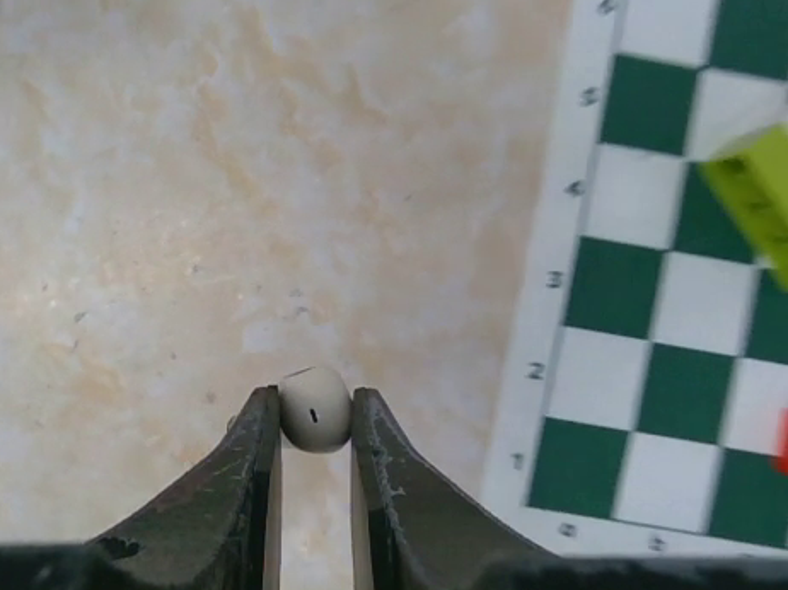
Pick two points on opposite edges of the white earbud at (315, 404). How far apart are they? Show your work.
Actual span ≈ 1.6 cm
Opposite edges: (315, 367), (315, 451)
Span in pixels = 451 − 367 = 84 px
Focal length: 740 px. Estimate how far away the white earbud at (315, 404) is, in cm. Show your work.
Distance = focal length × actual span / span in pixels = 740 × 1.6 / 84 = 14.1 cm
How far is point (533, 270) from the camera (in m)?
0.295
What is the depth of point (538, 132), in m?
0.294
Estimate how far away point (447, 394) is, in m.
0.297
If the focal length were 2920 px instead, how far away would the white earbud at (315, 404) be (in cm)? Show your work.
Distance = focal length × actual span / span in pixels = 2920 × 1.6 / 84 = 55.6 cm
